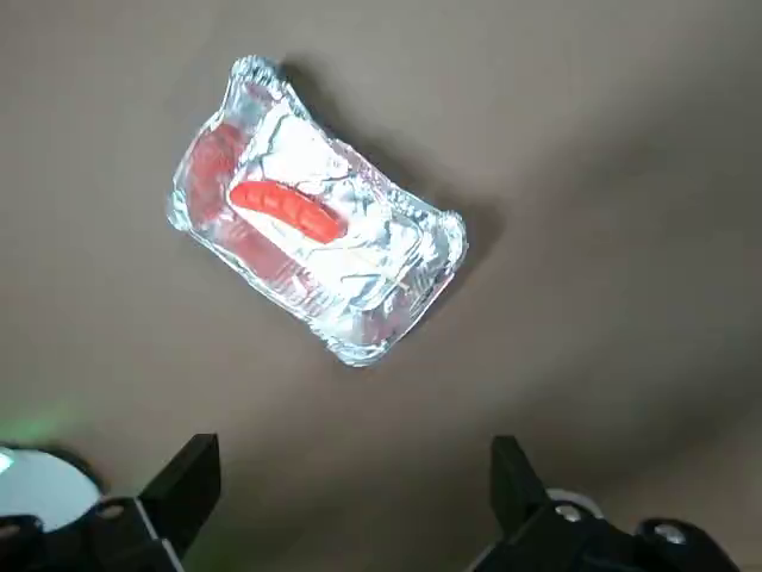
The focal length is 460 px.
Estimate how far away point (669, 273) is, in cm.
37.6
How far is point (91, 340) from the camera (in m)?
0.499
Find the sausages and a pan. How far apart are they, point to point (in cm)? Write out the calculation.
Sausages: pixel (283, 211), depth ≈ 40.0 cm
Pan: pixel (393, 255), depth ≈ 39.6 cm
Difference across the image ≈ 10.2 cm
Depth difference = 40.0 − 39.6 = 0.4 cm
Straight-line distance = √(difference across the image² + depth difference²) = √(10.2² + 0.4²) = 10.2 cm
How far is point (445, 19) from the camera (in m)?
0.343
